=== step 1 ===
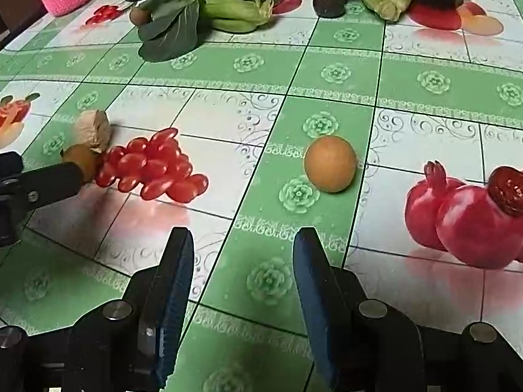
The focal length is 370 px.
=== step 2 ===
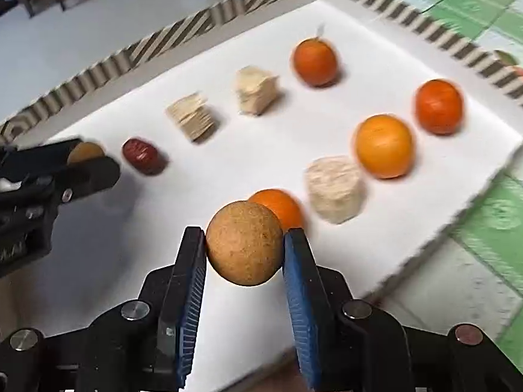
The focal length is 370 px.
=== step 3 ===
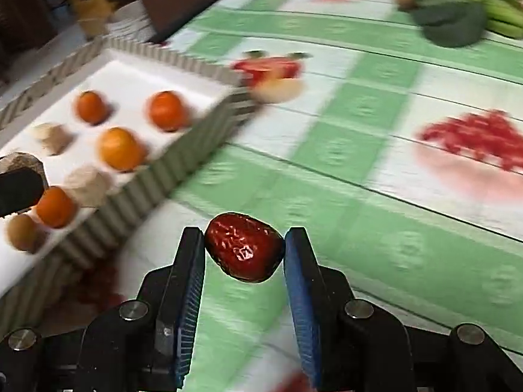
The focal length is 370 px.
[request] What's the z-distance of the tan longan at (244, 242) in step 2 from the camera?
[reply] Approximately 10.9cm.
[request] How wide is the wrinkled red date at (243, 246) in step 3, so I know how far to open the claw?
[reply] Close to 2.6cm.
